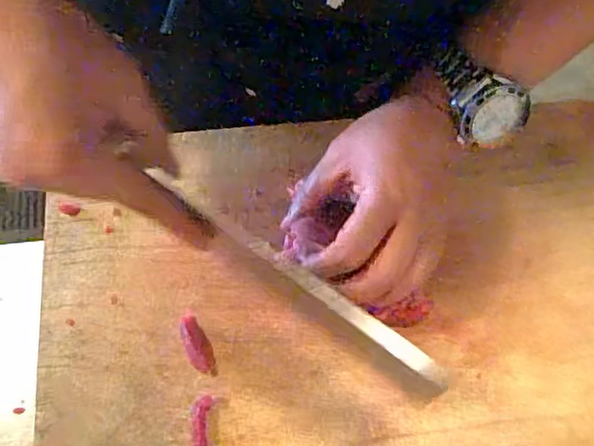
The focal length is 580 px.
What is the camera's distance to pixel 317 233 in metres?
0.345

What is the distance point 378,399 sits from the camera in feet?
1.153

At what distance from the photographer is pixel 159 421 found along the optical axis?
0.360 meters

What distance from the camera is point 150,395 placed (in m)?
0.367

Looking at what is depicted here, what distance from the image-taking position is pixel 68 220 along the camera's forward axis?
0.404 m

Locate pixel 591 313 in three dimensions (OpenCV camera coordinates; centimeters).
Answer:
(18.3, 5.6, 35.0)

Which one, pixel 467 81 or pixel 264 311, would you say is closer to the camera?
pixel 467 81

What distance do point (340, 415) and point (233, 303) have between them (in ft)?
0.332

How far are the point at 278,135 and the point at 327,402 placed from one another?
188 millimetres

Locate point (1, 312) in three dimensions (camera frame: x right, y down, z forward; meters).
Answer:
(-0.210, 0.064, 0.419)

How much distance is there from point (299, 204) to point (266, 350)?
9.7 cm

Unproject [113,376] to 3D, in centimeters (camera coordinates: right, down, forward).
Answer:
(-11.8, 9.9, 37.3)

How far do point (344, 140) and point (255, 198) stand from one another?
0.290 ft

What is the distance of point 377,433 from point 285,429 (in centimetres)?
5.7

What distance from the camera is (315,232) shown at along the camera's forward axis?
0.346 metres

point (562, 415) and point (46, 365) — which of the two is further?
point (46, 365)

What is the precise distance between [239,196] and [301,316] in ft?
0.320

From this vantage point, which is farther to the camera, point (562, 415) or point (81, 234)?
point (81, 234)

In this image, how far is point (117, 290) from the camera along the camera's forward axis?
15.34 inches

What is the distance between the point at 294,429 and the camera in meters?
0.351

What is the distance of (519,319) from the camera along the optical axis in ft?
1.173
